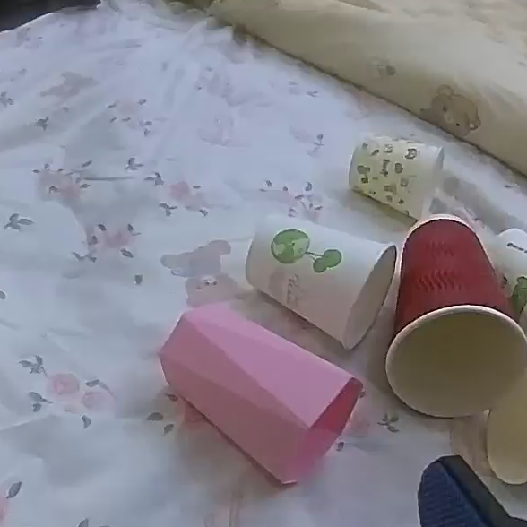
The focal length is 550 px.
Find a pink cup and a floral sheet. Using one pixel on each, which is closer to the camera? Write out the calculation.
Pink cup: at (257, 402), depth ≈ 25.5 cm
Floral sheet: at (91, 156), depth ≈ 45.6 cm
Comparison: 25.5 < 45.6
Closer to the camera: pink cup
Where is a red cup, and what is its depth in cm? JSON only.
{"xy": [450, 322], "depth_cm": 27.2}
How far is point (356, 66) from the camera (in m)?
0.57
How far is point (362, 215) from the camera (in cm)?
44.1
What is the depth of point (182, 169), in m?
0.46
